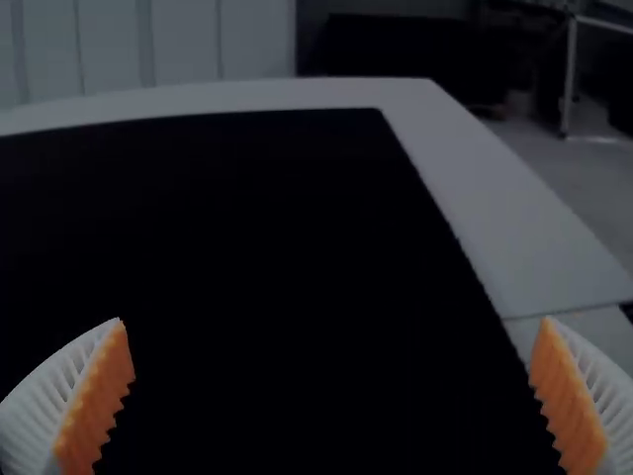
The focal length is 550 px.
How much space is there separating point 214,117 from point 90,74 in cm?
294.2

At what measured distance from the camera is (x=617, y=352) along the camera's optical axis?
393mm

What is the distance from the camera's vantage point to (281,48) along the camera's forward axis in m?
3.298

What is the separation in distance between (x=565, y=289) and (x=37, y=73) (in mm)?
3693

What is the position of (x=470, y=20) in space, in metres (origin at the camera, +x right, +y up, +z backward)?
(1.122, 1.740, -3.716)

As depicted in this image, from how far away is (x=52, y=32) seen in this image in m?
2.989

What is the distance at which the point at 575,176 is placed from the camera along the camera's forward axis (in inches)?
102.51

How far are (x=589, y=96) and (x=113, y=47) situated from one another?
3.867 meters

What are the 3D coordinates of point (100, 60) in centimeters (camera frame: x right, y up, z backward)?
(-149.4, 125.0, -317.4)

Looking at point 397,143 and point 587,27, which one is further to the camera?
point 587,27

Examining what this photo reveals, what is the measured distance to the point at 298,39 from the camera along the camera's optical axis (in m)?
3.736

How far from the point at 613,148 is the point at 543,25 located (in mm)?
1107

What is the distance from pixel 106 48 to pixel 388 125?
3023mm

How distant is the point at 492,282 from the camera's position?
482 mm

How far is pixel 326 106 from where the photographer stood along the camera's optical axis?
923mm

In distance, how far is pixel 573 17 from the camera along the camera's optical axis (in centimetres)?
261.4

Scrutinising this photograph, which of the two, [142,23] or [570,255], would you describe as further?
[142,23]

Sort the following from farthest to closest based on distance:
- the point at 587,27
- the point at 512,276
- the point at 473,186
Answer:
the point at 587,27 > the point at 473,186 > the point at 512,276

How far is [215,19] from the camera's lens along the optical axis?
3138 mm

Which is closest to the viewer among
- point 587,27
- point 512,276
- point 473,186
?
point 512,276

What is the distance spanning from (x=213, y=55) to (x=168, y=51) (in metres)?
0.302

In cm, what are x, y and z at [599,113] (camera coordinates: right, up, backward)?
(218.5, 106.3, -368.2)
